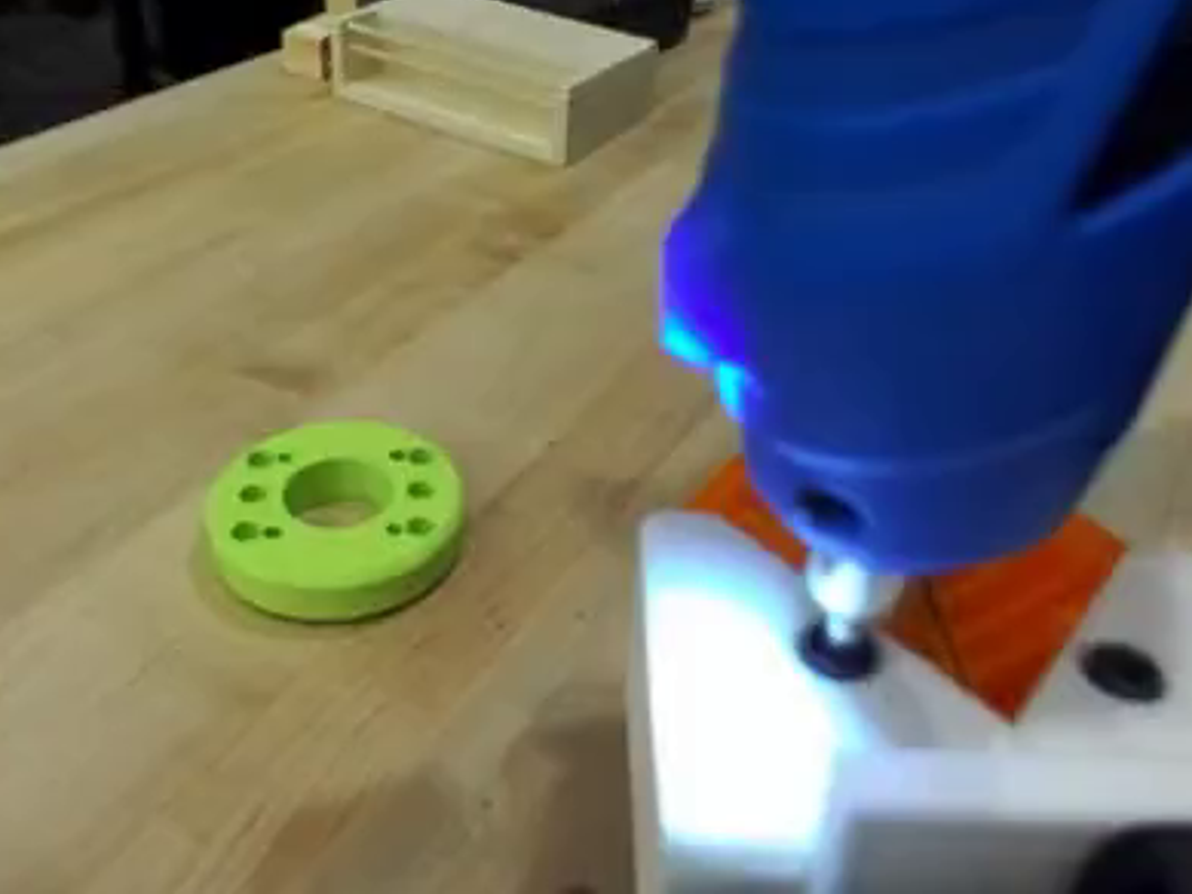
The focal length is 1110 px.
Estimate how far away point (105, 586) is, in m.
0.373
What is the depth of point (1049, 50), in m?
0.087
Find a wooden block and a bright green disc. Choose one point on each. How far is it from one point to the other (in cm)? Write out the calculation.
Wooden block: at (513, 78), depth ~ 67.7 cm
Bright green disc: at (335, 500), depth ~ 40.9 cm
Gap across the image ~ 22.6 cm
Depth gap = 67.7 - 40.9 = 26.8 cm
Straight-line distance = sqrt(gap across the image**2 + depth gap**2) = sqrt(22.6**2 + 26.8**2) = 35.1 cm
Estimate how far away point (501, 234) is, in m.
0.603
